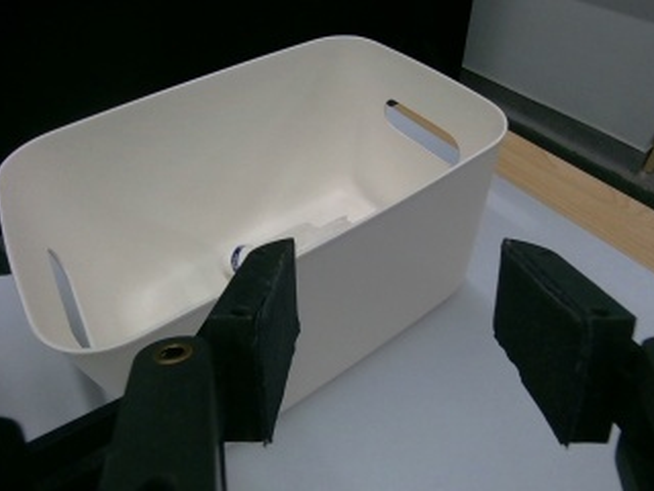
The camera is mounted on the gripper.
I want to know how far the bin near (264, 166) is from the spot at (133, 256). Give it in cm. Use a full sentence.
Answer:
As the crow flies, the bin near (264, 166) to the spot at (133, 256) is 12.5 centimeters.
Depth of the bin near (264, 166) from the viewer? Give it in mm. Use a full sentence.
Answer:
The bin near (264, 166) lies at roughly 380 millimeters from the camera.
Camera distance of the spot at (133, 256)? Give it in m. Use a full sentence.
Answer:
The spot at (133, 256) has a depth from the camera of 0.353 meters.
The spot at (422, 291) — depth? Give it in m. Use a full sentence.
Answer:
The depth of the spot at (422, 291) is 0.295 meters.
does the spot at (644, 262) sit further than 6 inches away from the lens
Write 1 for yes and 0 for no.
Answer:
1
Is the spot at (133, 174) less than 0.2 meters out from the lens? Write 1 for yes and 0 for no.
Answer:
0
